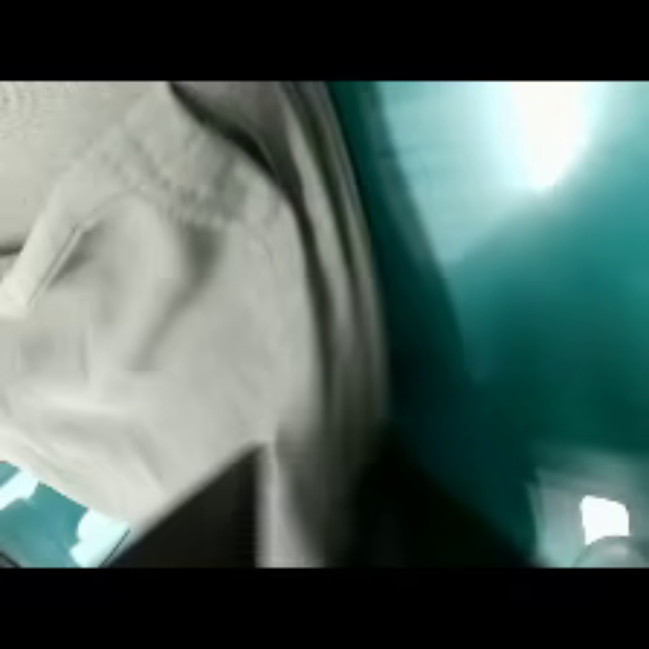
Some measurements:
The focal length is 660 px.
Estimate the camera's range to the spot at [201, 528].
I'd say 11.7 cm.
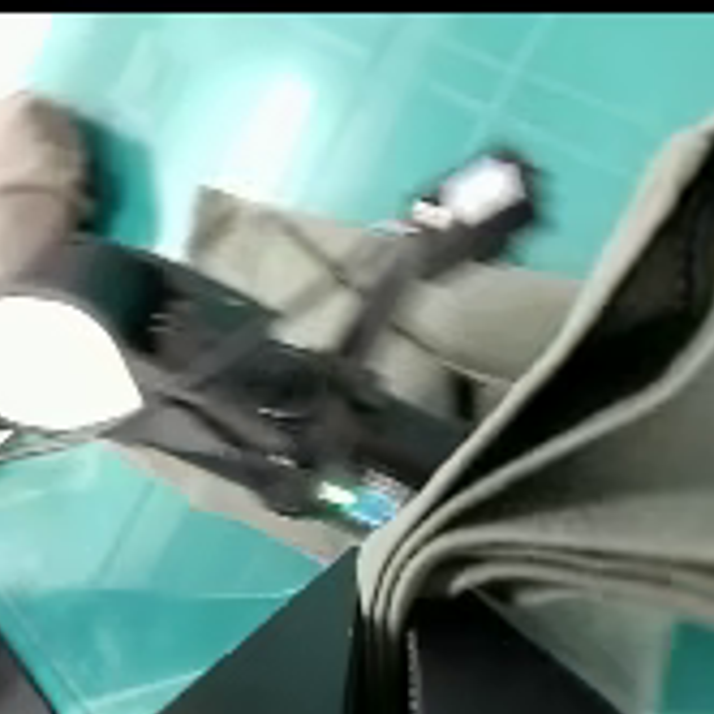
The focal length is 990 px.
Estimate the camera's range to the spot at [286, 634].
I'd say 12.7 cm.
